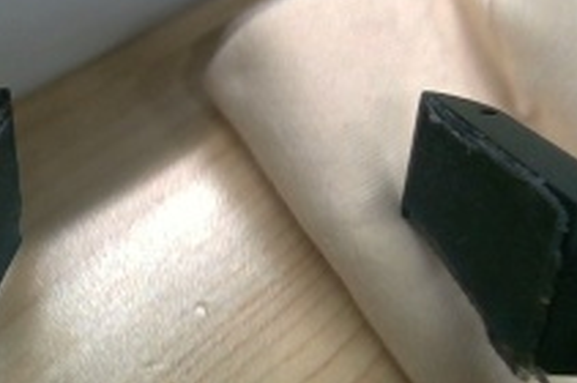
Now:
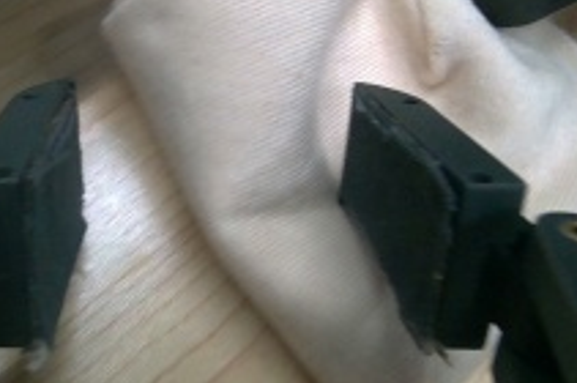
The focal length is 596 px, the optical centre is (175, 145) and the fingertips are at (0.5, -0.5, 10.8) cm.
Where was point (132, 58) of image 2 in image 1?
[229, 106]
